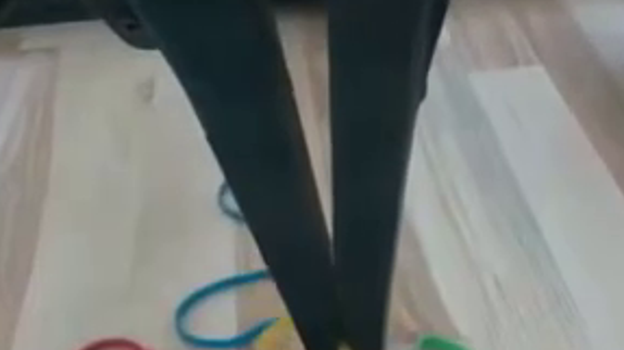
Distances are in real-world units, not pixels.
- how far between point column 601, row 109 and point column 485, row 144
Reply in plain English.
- Around 2.7 inches.
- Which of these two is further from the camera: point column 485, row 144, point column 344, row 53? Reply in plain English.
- Point column 485, row 144 is more distant.
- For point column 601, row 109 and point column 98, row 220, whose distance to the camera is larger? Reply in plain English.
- Point column 601, row 109, it's more distant.
